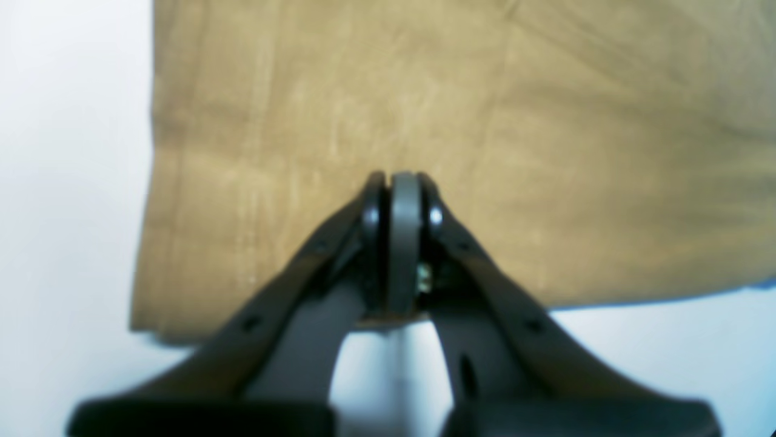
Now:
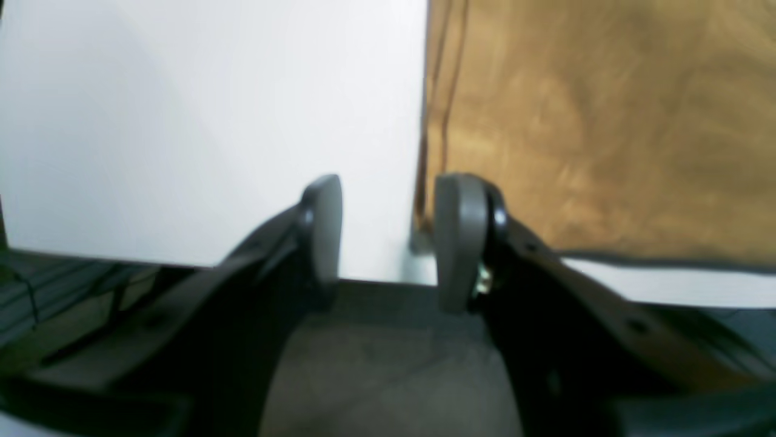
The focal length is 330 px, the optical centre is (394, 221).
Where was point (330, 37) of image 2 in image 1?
out of view
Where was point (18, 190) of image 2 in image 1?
out of view
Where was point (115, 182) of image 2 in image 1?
out of view
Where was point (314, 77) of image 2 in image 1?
out of view
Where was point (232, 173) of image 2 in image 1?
out of view
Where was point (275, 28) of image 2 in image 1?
out of view
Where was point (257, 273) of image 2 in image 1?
on the gripper
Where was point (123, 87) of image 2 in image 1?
out of view
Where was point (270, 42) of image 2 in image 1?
out of view
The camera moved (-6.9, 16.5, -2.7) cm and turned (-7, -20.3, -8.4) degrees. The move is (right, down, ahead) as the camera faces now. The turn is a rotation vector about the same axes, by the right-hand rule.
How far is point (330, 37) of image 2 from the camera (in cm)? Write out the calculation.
Same point in image 1: out of view, so can't triangulate
Depth by eye ≈ 15.5 cm
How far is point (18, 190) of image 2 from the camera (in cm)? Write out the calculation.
Same point in image 1: out of view, so can't triangulate
Depth by eye ≈ 18.9 cm
